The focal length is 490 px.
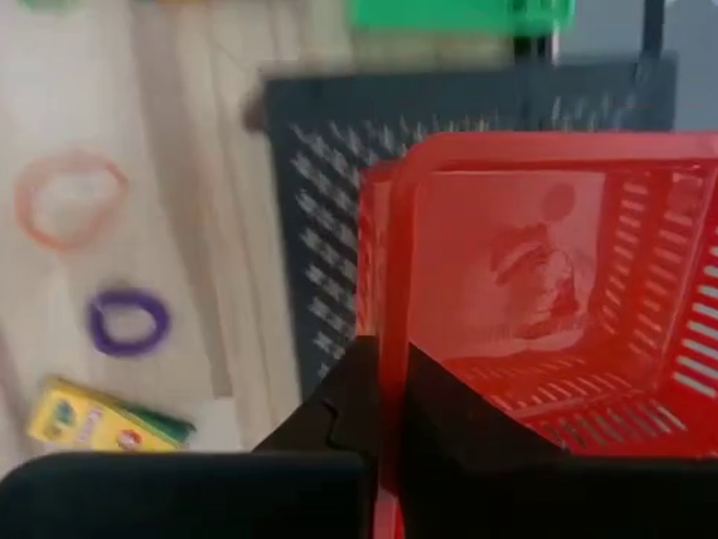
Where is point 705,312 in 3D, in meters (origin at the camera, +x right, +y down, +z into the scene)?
(0.141, 0.017, 0.201)

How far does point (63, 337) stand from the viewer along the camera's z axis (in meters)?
0.313

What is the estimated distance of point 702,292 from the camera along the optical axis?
20.1 cm

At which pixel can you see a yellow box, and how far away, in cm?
(108, 419), 31.9 cm

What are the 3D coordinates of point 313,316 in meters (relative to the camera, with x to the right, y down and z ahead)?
(-0.021, 0.021, 0.220)

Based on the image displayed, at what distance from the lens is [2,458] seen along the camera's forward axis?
31.5 cm

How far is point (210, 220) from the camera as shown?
329mm

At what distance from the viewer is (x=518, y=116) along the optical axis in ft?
0.762

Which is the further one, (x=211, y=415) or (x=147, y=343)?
(x=211, y=415)

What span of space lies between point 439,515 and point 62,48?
0.334m

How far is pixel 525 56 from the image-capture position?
367 millimetres

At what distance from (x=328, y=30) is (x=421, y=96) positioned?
0.494 feet

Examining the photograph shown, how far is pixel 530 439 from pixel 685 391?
18.4 cm

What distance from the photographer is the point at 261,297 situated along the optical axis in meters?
0.350

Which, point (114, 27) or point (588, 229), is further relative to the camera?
point (114, 27)

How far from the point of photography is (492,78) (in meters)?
0.225

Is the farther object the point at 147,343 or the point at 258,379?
the point at 258,379

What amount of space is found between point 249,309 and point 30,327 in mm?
142
